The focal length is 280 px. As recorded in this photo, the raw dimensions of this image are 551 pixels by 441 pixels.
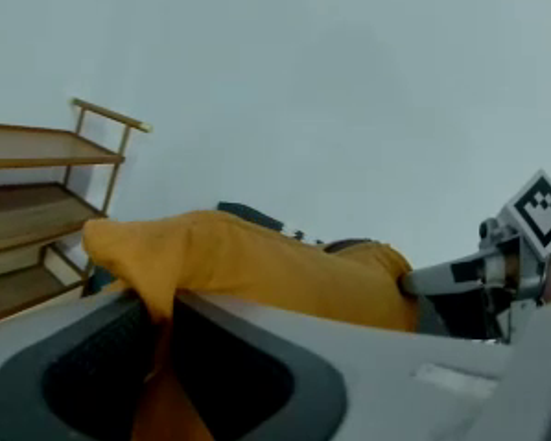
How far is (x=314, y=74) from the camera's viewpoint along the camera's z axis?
0.815 meters

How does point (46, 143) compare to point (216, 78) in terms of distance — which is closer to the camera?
point (46, 143)

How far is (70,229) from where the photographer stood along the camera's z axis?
673mm

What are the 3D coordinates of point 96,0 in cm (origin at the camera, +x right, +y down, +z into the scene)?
(-55.1, -74.3, 61.3)

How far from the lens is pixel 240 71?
0.825 meters

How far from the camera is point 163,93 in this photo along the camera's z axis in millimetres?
864

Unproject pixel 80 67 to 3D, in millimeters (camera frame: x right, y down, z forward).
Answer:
(-651, -529, 700)

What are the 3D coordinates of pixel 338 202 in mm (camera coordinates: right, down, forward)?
(194, -54, 908)

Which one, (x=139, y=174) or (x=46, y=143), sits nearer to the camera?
(x=46, y=143)

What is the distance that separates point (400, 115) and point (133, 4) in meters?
1.029

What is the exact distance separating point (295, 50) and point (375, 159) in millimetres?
410

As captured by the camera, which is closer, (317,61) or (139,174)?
(317,61)

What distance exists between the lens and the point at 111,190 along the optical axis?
0.796 m

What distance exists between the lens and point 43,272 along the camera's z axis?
0.903 m

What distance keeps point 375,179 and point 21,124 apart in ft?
3.694

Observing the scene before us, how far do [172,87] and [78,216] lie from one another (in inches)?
22.20

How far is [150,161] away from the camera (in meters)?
0.933

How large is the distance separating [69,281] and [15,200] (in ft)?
1.421

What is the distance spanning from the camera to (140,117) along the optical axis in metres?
0.892

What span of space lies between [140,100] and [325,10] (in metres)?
0.717

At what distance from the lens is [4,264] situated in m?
0.741
